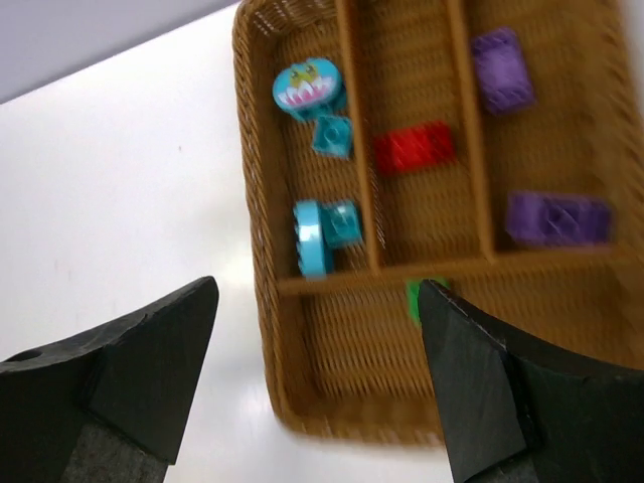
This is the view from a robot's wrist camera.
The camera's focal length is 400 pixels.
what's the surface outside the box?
plain white surface
From where the camera sits, does point [164, 346] lie nearer than the teal legos at [324, 231]?
yes
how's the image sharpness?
soft and blurry
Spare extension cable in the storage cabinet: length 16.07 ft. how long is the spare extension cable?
The spare extension cable is 16.07 ft long.
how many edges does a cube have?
12 edges
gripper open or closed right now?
open
How far from the camera would you say point [39, 244] is? Roughly is fine.
I'd estimate 0.52 m.
camera to point [435, 172] distance pls
Roughly is fine.
Maybe 0.35 m.
does the red lego at [415, 148] sit further than 0.1 m away from the lens
yes
